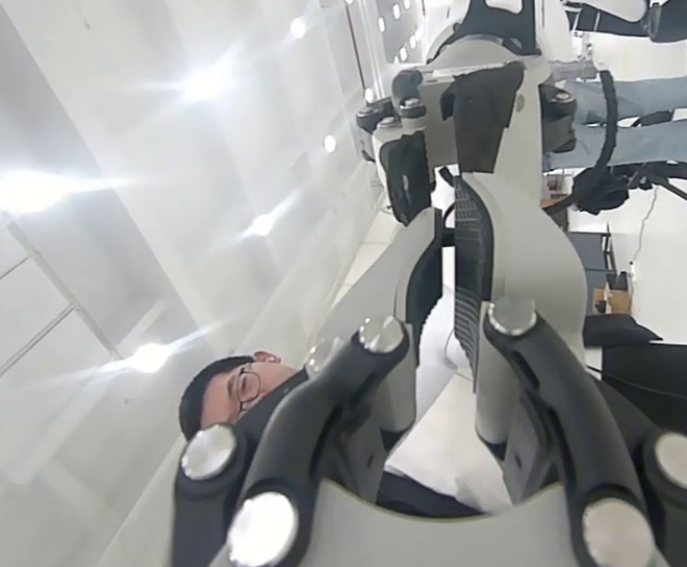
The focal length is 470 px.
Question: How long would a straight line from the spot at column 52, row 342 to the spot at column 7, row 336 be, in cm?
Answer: 21.9cm.

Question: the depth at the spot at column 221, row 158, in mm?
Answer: 3876mm.

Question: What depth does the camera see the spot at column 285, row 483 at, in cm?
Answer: 7.3cm.

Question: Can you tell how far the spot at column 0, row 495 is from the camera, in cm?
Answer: 301.4cm.

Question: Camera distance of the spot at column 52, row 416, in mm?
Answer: 3156mm.

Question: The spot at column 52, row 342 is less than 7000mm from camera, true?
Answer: Yes.

